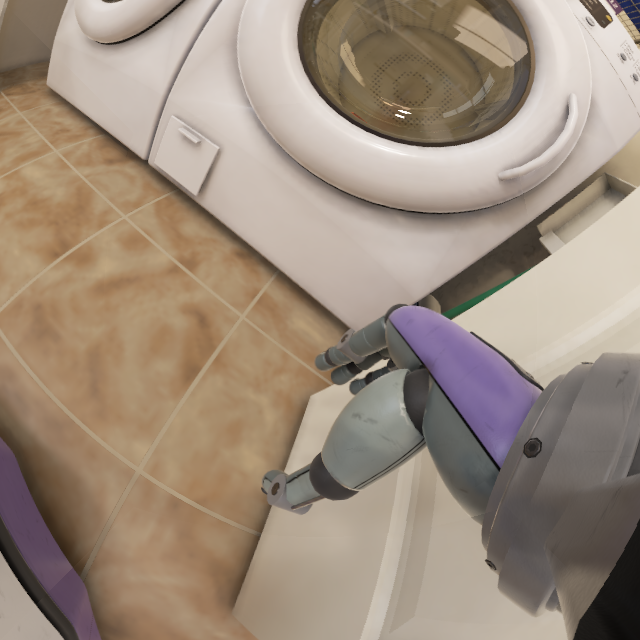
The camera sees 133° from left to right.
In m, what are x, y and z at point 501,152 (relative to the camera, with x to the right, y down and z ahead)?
(0.254, -0.234, 0.277)

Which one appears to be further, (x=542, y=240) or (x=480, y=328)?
(x=542, y=240)

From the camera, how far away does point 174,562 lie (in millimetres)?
226

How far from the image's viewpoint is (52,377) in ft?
0.799

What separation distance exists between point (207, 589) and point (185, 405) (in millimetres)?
280

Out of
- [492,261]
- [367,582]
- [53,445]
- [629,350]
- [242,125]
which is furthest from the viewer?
[492,261]

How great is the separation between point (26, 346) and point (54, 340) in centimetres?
4.9

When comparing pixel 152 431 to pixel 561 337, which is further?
pixel 152 431

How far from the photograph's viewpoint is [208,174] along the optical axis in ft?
1.586

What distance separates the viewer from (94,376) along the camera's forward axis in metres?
0.289

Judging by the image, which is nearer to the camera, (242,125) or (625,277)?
(625,277)

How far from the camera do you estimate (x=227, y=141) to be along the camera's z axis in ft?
1.388

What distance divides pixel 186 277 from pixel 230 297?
0.094m

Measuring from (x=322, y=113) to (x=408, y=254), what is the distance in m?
0.285

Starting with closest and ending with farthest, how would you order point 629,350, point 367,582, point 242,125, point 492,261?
point 629,350, point 367,582, point 242,125, point 492,261

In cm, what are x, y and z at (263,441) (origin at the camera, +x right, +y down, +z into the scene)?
(-9.1, 19.5, 40.8)

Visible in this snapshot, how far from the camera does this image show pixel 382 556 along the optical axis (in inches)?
6.50

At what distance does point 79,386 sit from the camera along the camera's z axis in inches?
10.53

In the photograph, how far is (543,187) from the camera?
1.022ft

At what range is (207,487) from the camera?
316mm

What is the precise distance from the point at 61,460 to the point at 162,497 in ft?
0.480

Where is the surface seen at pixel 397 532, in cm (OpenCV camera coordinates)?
(6.5, 17.9, 17.8)

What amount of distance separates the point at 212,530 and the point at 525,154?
685mm
